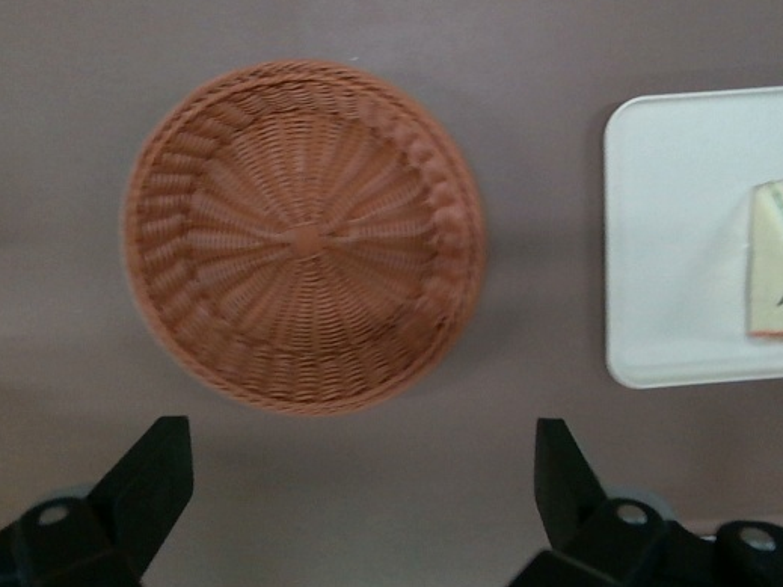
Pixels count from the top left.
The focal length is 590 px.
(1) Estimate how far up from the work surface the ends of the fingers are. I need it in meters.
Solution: 0.366
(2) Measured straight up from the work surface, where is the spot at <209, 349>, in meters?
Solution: 0.039
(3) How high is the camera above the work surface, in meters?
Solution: 0.516
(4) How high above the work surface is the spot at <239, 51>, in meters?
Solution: 0.000
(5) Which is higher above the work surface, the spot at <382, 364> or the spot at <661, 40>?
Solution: spot at <382, 364>
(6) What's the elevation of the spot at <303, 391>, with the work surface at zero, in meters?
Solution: 0.043
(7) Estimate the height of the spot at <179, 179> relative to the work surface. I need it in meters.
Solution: 0.029
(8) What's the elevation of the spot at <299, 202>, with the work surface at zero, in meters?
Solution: 0.016
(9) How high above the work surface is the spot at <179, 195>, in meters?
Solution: 0.024
